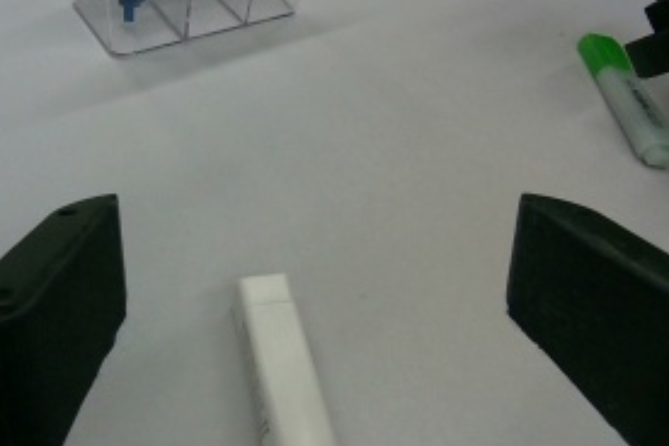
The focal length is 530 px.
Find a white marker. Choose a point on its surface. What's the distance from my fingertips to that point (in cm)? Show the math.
Where the fingertips would meet: pixel (320, 222), depth ~ 11.4 cm
White marker: pixel (284, 374), depth ~ 17.0 cm
Ahead = object depth - fingertip depth = 17.0 - 11.4 = 5.6 cm
Right of the fingertips ~ -0.7 cm
Down from the fingertips ~ 5.3 cm
Straight-line distance = sqrt(ahead**2 + right**2 + down**2) = sqrt(5.6**2 + (-0.7)**2 + 5.3**2) = 7.7 cm
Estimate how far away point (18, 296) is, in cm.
6.5
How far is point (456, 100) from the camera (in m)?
0.318
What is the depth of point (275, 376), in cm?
16.9
